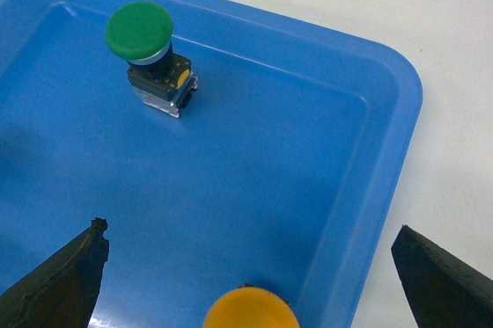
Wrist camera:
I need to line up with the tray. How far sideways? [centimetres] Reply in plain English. Estimate: 1.8cm right.
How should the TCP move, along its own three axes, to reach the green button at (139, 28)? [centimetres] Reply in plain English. It's 5.5cm left, 3.5cm up and 12.7cm forward in the gripper's frame.
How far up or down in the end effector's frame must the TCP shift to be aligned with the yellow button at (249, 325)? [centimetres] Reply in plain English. Go 5.6cm down.
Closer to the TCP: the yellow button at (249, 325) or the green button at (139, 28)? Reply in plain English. It would be the yellow button.
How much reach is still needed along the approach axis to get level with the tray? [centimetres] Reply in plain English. 11.6cm more.
